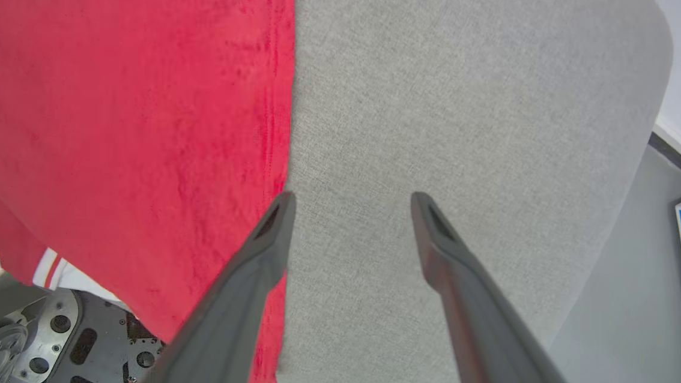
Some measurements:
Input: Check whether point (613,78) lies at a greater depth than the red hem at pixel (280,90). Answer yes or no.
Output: yes
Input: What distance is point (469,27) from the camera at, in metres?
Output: 0.233 m
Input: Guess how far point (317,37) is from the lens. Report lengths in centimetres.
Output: 21.6 cm
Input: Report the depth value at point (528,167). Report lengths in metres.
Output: 0.249 m
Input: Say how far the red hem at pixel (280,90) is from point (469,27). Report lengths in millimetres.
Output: 163 mm
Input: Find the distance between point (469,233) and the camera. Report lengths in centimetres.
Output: 24.6 cm
